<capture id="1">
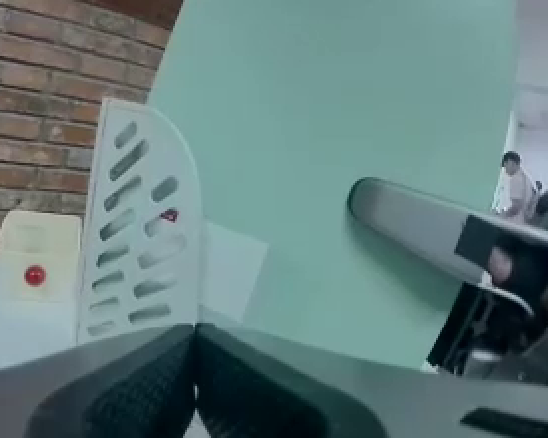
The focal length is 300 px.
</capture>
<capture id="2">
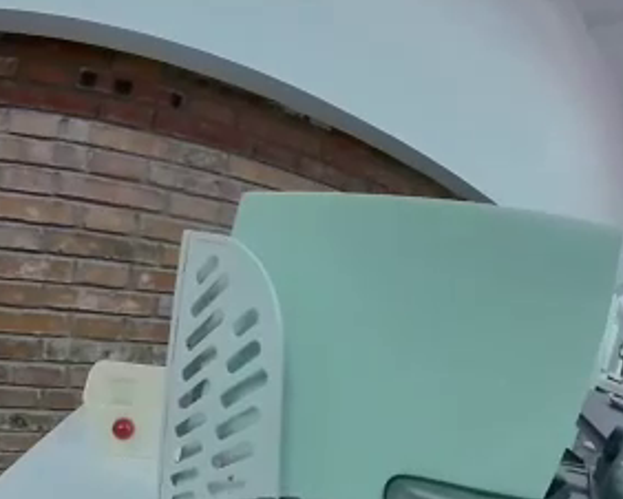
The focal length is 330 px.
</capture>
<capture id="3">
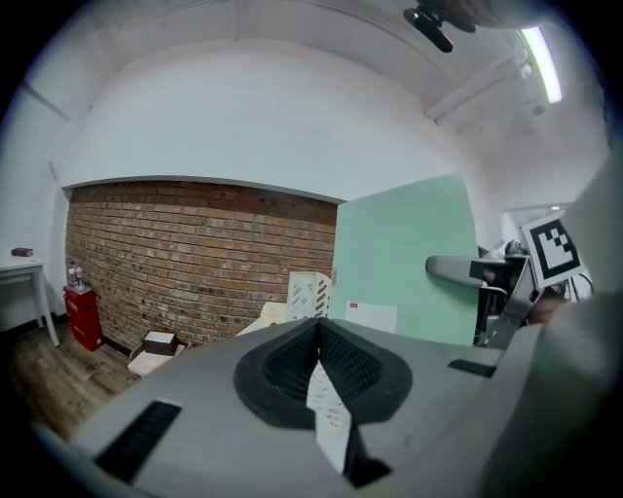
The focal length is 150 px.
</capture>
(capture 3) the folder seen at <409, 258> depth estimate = 20 centimetres.
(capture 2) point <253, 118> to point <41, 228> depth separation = 25 centimetres.
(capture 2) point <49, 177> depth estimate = 57 centimetres.
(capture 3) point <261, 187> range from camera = 74 centimetres.
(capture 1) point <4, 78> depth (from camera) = 42 centimetres.
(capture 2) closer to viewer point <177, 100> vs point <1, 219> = Point <1, 219>.
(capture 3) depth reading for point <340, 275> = 30 centimetres.
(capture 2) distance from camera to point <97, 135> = 62 centimetres.
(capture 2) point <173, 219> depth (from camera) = 71 centimetres.
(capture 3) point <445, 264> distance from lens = 15 centimetres.
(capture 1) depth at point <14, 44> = 41 centimetres.
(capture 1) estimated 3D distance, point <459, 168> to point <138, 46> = 74 centimetres.
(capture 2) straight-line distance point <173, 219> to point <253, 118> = 31 centimetres.
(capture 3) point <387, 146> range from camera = 91 centimetres.
